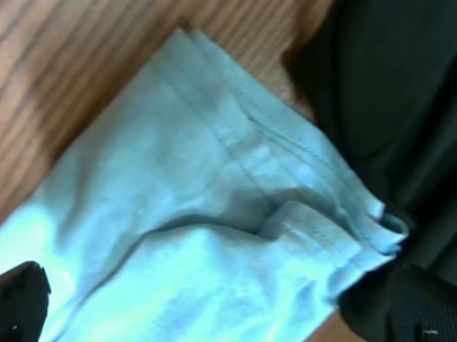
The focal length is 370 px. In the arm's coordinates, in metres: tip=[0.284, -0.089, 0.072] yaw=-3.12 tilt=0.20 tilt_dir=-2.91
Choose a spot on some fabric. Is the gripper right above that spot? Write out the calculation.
Fabric: at (202, 224)
Where the gripper would land: (186, 165)
Error right in the picture ≈ 0.006 m
Error up in the picture ≈ -0.028 m
Picture right, in the arm's axes = (cos(yaw), sin(yaw)) = (cos(-3.12), sin(-3.12)) = (-1.000, -0.022)
Picture up, in the arm's axes = (-sin(yaw), cos(yaw)) = (0.022, -1.000)
Move = error right · picture right + error up · picture up = 0.006 · (-1.000, -0.022) + (-0.028) · (0.022, -1.000) = (-0.007, 0.028) m
New position = tip + move = (0.284, -0.089) + (-0.007, 0.028) = (0.277, -0.061) m
Length of the move = √((-0.007)² + 0.028²) = 0.029 m
Lined up (within 0.02 m)? 0.029 ≥ 0.02, so no
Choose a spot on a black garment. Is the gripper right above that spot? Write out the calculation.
Black garment: at (436, 70)
Where the gripper would land: (186, 165)
Error right in the picture ≈ 0.101 m
Error up in the picture ≈ 0.043 m
Picture right, in the arm's axes = (cos(yaw), sin(yaw)) = (cos(-3.12), sin(-3.12)) = (-1.000, -0.022)
Picture up, in the arm's axes = (-sin(yaw), cos(yaw)) = (0.022, -1.000)
Move = error right · picture right + error up · picture up = 0.101 · (-1.000, -0.022) + 0.043 · (0.022, -1.000) = (-0.100, -0.045) m
New position = tip + move = (0.284, -0.089) + (-0.100, -0.045) = (0.184, -0.134) m
Length of the move = √((-0.100)² + (-0.045)²) = 0.110 m
Lined up (within 0.02 m)? 0.110 ≥ 0.02, so no
